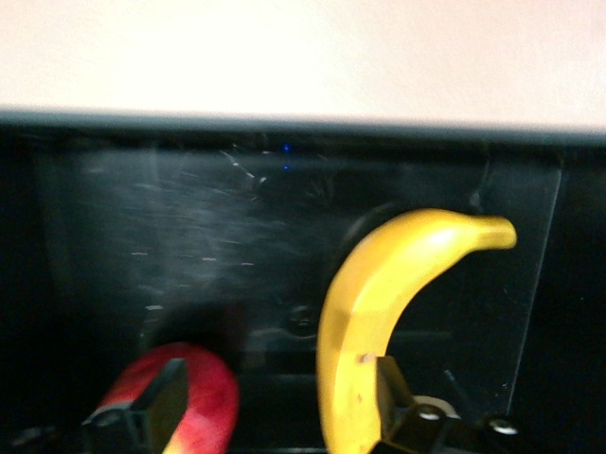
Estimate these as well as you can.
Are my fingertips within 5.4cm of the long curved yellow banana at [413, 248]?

No

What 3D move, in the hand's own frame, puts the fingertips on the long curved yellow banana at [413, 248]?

6.7cm to the right; 5.0cm up; 3.4cm forward

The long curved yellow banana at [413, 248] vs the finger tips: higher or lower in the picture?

Higher

